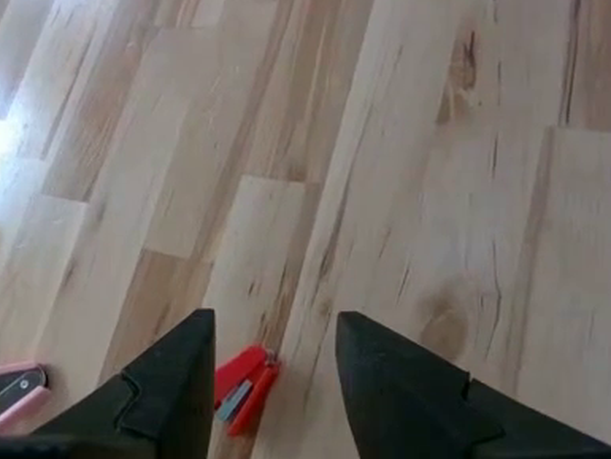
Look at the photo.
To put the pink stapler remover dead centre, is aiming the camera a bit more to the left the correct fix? Yes
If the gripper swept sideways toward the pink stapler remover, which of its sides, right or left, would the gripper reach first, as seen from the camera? Right
